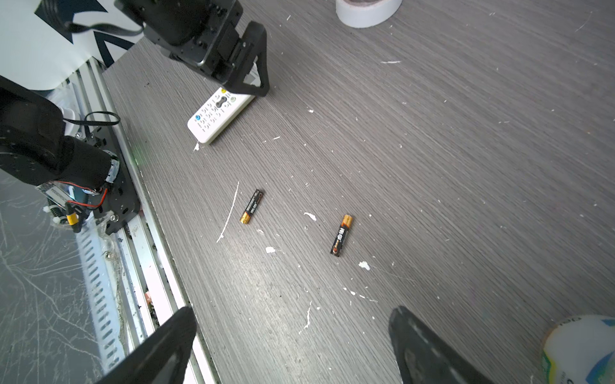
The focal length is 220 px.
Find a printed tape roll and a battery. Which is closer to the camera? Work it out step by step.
Printed tape roll: at (359, 15), depth ≈ 29.4 cm
Battery: at (344, 227), depth ≈ 23.1 cm
Comparison: 23.1 < 29.4
Answer: battery
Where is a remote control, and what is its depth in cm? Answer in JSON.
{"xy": [225, 104], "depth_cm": 30.5}
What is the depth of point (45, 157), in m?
0.263
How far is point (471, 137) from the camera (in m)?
0.231
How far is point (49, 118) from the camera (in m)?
0.265
